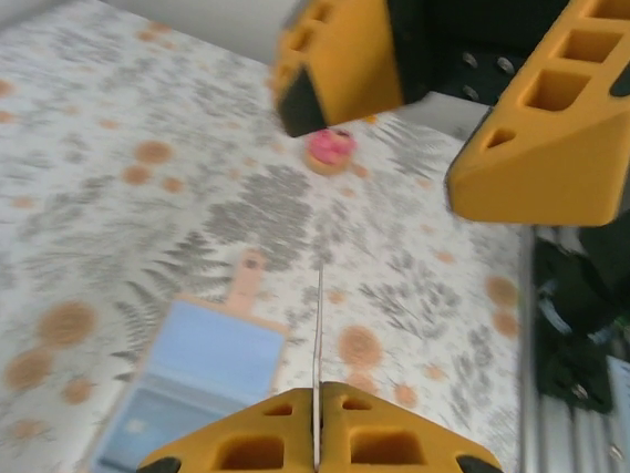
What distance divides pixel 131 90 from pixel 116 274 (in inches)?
11.09

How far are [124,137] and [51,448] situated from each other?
32.6cm

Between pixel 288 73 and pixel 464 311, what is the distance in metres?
0.346

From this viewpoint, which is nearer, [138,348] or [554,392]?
[138,348]

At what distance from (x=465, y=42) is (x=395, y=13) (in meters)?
0.030

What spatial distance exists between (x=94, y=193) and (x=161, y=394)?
222mm

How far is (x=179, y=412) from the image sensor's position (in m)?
0.303

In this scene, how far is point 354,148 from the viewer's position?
0.564 meters

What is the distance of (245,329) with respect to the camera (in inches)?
13.93

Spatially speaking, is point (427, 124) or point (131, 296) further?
point (427, 124)

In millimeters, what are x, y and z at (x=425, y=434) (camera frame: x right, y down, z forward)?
(17, 31, 68)

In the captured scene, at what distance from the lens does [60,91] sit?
512 mm

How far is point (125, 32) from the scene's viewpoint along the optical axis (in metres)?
0.628

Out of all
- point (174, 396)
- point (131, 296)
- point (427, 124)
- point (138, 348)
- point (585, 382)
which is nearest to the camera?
point (174, 396)

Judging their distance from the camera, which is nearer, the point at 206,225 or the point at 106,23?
the point at 206,225

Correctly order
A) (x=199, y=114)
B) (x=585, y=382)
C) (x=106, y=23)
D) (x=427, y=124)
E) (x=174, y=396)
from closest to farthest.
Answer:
1. (x=174, y=396)
2. (x=585, y=382)
3. (x=199, y=114)
4. (x=106, y=23)
5. (x=427, y=124)

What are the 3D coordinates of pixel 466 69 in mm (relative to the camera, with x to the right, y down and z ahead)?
(61, -67, 175)

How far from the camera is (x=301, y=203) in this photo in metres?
0.479

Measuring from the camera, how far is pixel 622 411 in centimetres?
39.5

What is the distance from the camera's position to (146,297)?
364 mm

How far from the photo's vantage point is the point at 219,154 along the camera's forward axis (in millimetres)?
501

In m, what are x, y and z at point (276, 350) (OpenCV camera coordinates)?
(-0.032, 0.093, 0.352)

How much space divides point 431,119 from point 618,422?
50.3cm
